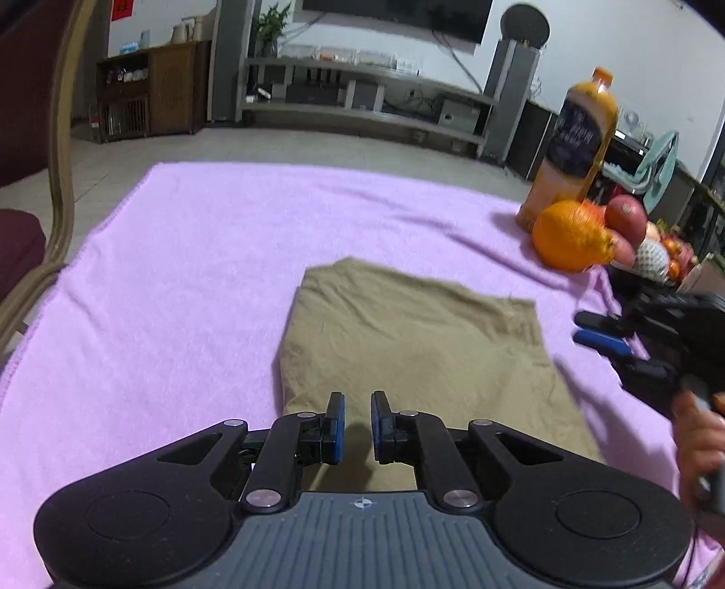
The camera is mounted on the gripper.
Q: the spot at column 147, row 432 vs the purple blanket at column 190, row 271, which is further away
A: The purple blanket at column 190, row 271
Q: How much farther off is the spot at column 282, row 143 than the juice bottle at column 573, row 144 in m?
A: Around 1.286 m
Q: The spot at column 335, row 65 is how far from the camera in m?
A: Around 1.577 m
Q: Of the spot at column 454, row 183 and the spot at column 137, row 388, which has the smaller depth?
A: The spot at column 137, row 388
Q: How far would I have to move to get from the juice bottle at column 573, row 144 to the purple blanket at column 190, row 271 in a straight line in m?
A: Around 0.483 m
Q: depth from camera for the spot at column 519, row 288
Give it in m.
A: Around 0.339 m
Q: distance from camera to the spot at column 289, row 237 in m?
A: Around 0.324 m
